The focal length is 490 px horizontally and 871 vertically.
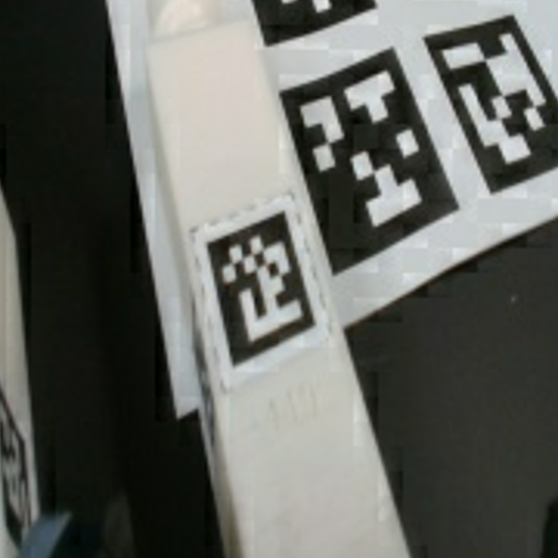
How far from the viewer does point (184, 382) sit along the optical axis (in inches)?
5.32

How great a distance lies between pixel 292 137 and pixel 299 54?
0.03m

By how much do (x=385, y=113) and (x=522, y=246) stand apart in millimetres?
54

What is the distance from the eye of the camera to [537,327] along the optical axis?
0.499 ft

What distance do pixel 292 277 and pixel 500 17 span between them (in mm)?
143

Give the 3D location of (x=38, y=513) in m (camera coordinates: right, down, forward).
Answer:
(-0.057, 0.032, 0.121)

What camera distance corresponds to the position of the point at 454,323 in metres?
0.15

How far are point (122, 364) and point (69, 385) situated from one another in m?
0.01

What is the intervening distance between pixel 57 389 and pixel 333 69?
11.1 centimetres

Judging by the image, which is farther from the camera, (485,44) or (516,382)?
(485,44)

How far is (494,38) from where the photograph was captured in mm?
199

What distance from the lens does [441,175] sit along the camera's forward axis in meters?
0.17

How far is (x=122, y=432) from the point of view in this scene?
12.9 centimetres

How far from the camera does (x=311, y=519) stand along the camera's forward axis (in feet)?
0.31

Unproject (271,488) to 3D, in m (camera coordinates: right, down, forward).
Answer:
(-0.002, 0.023, 0.096)

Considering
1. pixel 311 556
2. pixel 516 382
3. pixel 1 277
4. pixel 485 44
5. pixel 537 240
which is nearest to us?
pixel 311 556

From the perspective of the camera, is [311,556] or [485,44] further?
[485,44]

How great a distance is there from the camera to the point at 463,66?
19.1 centimetres

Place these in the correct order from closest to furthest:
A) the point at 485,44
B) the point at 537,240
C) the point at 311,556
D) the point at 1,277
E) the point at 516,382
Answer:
the point at 311,556
the point at 1,277
the point at 516,382
the point at 537,240
the point at 485,44

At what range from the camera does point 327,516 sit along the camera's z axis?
95mm

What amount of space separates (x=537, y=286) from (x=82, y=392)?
0.14m

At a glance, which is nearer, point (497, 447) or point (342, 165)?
point (497, 447)

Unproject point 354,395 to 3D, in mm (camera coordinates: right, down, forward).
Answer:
(16, 14, 104)
